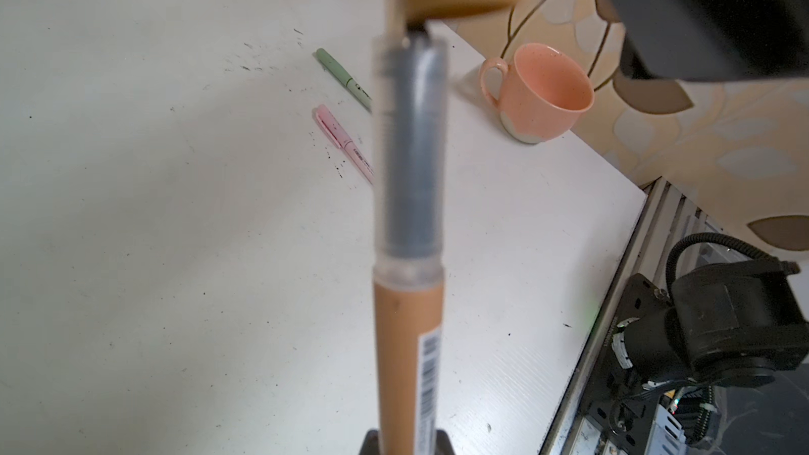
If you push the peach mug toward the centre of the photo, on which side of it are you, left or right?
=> right
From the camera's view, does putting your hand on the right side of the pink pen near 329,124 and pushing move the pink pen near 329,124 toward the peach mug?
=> no
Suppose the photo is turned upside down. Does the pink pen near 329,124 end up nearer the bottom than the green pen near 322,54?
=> no
